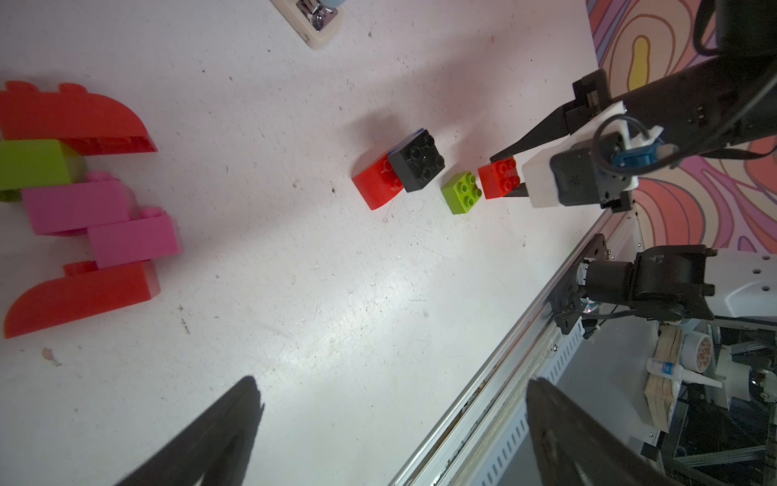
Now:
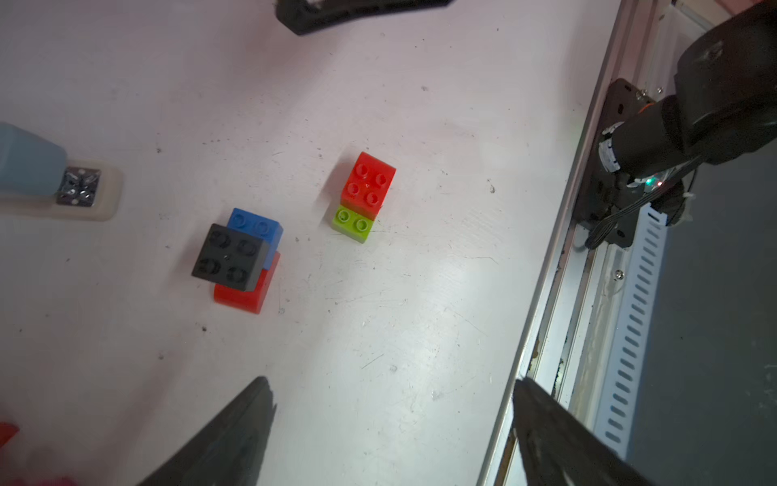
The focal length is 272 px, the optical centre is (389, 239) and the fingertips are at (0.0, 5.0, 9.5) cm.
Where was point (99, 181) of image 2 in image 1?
[333, 20]
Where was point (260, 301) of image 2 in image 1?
[381, 203]
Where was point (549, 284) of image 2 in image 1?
[520, 328]
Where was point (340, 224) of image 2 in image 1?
[457, 191]
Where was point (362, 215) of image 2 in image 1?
[473, 196]
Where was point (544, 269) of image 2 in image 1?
[522, 317]
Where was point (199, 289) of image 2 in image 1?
[344, 158]
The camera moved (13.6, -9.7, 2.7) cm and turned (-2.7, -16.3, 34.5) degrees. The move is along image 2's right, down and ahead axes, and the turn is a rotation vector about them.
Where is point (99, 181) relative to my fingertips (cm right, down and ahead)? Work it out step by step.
In image 1: (333, 20)
Lens distortion: small
Corrected for the turn = (333, 20) rotated by (2.7, 16.3, -34.5) degrees = (294, 64)
Parallax in x = 294 - 99 = 195 px
Pixels from centre = 294 - 389 = -95 px
Depth = (focal length * move right - pixels from centre * move ahead) / parallax = (272 * 13.6 - (-95) * 2.7) / 195 = (3699.2 - (-256.5)) / 195 = 3955.7 / 195 = 20.3 cm
Right of the camera ~ -21.7 cm
Down from the camera ~ -4.1 cm
From the fingertips = (right, down, depth) - fingertips = (-21.7, -4.1, 20.3) - (0.0, 5.0, 9.5) = (-21.7, -9.1, 10.8) cm
Between the fingers? no
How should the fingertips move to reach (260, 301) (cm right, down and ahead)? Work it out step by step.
In image 1: (381, 203)
Lens distortion: small
Corrected for the turn = (381, 203) rotated by (2.7, 16.3, -34.5) degrees = (432, 178)
Parallax in x = 432 - 260 = 172 px
Pixels from centre = 432 - 389 = 43 px
Depth = (focal length * move right - pixels from centre * move ahead) / parallax = (272 * 13.6 - 43 * 2.7) / 172 = (3699.2 - 116.1) / 172 = 3583.1 / 172 = 20.8 cm
Right of the camera ~ -9.8 cm
Down from the camera ~ 4.4 cm
From the fingertips = (right, down, depth) - fingertips = (-9.8, 4.4, 20.8) - (0.0, 5.0, 9.5) = (-9.8, -0.6, 11.3) cm
Between the fingers? no
